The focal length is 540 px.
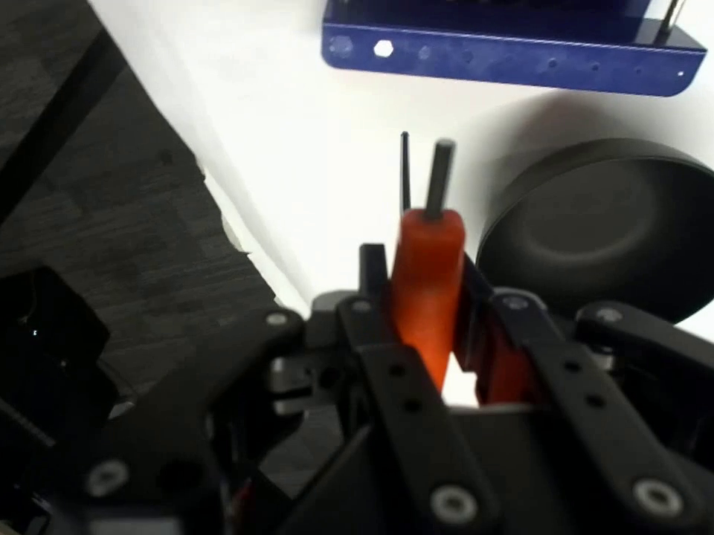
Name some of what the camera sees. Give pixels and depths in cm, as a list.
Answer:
- slim wrench (429,257): 14.2 cm

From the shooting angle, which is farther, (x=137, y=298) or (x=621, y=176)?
(x=137, y=298)

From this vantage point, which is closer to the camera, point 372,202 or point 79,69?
point 372,202

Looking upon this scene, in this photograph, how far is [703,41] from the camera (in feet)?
1.17

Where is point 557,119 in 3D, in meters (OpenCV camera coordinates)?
(0.144, -0.107, 0.398)

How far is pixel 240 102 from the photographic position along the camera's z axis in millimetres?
390

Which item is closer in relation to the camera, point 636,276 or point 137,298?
point 636,276

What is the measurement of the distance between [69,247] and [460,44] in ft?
5.92

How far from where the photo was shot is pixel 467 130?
406 millimetres

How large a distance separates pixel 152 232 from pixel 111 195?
165 millimetres

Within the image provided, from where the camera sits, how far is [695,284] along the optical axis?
424mm

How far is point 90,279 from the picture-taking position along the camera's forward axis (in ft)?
6.14

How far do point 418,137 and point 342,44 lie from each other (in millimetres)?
131

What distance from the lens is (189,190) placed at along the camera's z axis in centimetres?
158.9

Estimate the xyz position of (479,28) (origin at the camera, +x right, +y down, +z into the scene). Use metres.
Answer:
(0.066, -0.130, 0.296)

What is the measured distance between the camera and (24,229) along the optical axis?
68.49 inches

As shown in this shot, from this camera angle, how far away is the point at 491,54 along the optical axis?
298 millimetres

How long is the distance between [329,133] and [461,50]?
0.14 m
